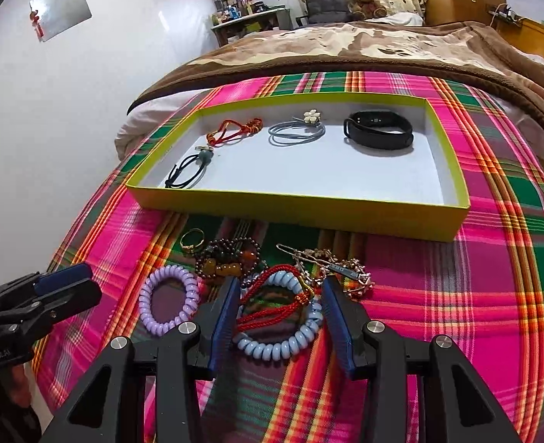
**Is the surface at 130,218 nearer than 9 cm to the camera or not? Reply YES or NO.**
NO

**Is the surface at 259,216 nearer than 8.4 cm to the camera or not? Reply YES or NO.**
NO

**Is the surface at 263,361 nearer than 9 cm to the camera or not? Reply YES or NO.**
NO

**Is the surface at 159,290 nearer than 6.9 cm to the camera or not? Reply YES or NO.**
NO

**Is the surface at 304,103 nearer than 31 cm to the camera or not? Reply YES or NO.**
YES

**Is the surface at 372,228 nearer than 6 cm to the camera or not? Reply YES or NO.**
NO

